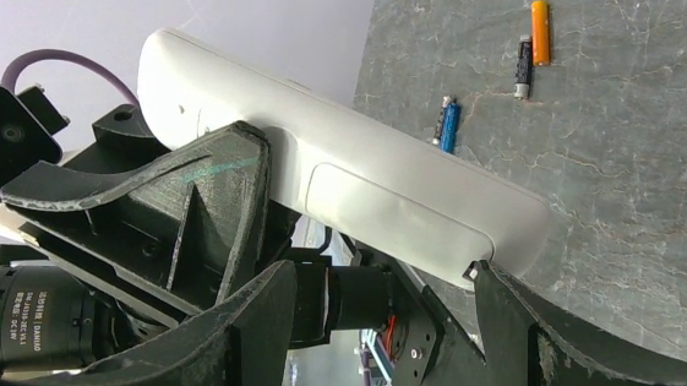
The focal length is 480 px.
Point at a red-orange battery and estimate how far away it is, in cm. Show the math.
Position in the image: (540, 10)
Endpoints: (540, 0), (540, 65)
Size in pixels = 65 - 0 = 65 px
Real size: about 4.4 cm
Depth = focal length * real size / size in pixels = 480 * 4.4 / 65 = 32.5 cm
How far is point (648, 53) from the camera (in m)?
0.25
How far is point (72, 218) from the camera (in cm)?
18.5
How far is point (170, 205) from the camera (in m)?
0.17
